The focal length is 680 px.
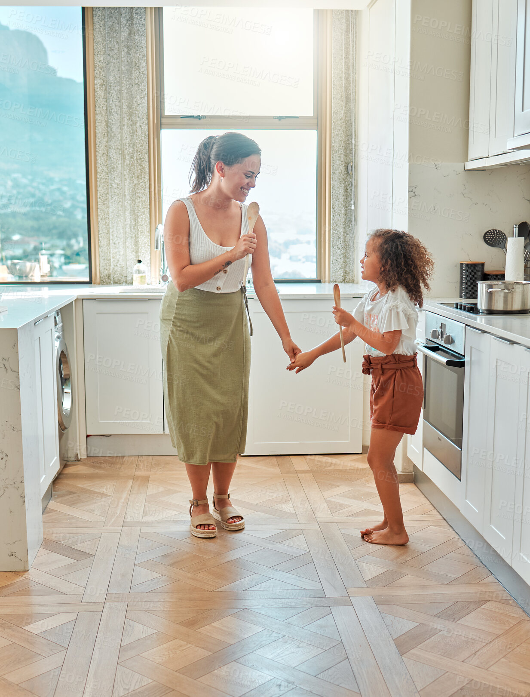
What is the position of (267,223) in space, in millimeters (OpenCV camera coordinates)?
(13, -747, 4047)

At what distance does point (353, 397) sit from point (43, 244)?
2.03 m

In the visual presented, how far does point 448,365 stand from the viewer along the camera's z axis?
95.1 inches

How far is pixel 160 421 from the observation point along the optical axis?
3.48m

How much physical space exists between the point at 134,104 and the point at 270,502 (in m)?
2.39

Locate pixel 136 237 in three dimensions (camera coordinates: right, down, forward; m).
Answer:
(-0.75, -0.65, 3.95)

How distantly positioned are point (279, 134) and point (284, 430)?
176 cm

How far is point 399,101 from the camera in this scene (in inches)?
120

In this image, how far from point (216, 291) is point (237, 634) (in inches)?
44.4

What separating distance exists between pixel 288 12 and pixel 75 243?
5.98 feet

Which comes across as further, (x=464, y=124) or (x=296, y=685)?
(x=464, y=124)

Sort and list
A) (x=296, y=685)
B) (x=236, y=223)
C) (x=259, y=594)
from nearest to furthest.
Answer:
(x=296, y=685) → (x=259, y=594) → (x=236, y=223)

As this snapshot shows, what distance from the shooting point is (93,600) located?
2043 mm

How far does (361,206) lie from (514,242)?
1307mm

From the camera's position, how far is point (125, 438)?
3543mm

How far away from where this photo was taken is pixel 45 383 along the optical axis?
2.68 meters

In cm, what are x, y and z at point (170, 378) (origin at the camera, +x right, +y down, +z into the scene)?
(-34, 11, 245)

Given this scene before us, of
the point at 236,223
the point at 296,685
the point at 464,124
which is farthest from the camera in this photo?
the point at 464,124

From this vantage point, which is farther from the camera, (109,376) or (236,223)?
(109,376)

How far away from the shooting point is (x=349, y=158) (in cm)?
398

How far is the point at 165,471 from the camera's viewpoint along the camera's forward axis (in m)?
3.31

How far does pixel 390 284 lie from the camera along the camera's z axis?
7.28ft

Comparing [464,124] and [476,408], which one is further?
[464,124]
